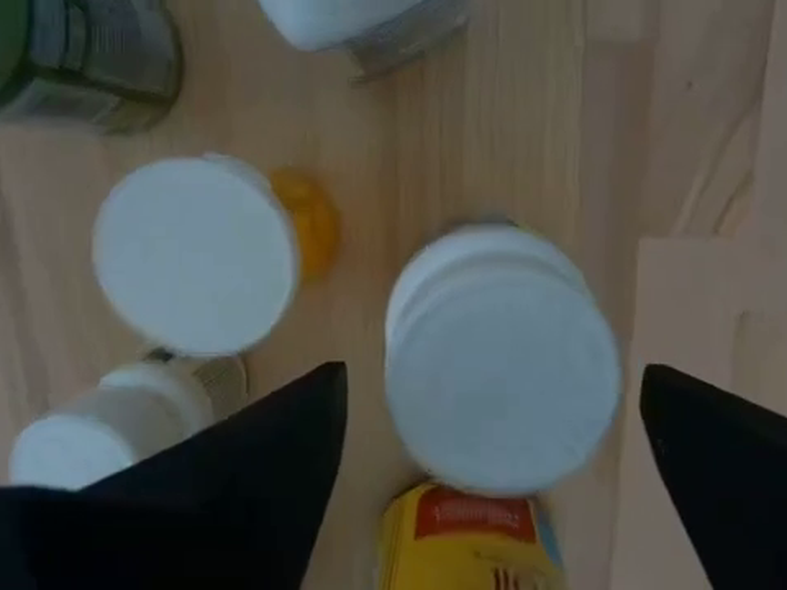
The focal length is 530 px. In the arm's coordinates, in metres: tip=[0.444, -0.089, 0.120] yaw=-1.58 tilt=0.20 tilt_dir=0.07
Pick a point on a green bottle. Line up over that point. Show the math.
Green bottle: pixel (58, 63)
Going straight down, the gripper lands at: (506, 392)
Error right in the image ≈ -0.102 m
Error up in the image ≈ 0.071 m
Image right, in the arm's axes = (cos(yaw), sin(yaw)) = (cos(-1.58), sin(-1.58)) = (-0.009, -1.000)
Image up, in the arm's axes = (-sin(yaw), cos(yaw)) = (1.000, -0.009)
Move = error right * image right + error up * image up = -0.102 * (-0.009, -1.000) + 0.071 * (1.000, -0.009) = (0.072, 0.101) m
Goal = tip + move = (0.444, -0.089) + (0.072, 0.101) = (0.516, 0.012) m
Length of the move = sqrt(0.072^2 + 0.101^2) = 0.124 m
Lined up before moving (within 0.02 m)? 0.124 >= 0.02, so no
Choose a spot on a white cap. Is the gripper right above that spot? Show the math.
White cap: pixel (197, 254)
Going straight down, the gripper lands at: (506, 392)
Error right in the image ≈ -0.068 m
Error up in the image ≈ 0.027 m
Image right, in the arm's axes = (cos(yaw), sin(yaw)) = (cos(-1.58), sin(-1.58)) = (-0.009, -1.000)
Image up, in the arm's axes = (-sin(yaw), cos(yaw)) = (1.000, -0.009)
Move = error right * image right + error up * image up = -0.068 * (-0.009, -1.000) + 0.027 * (1.000, -0.009) = (0.028, 0.068) m
Goal = tip + move = (0.444, -0.089) + (0.028, 0.068) = (0.472, -0.021) m
Length of the move = sqrt(0.028^2 + 0.068^2) = 0.074 m
Lined up (within 0.02 m)? 0.074 >= 0.02, so no
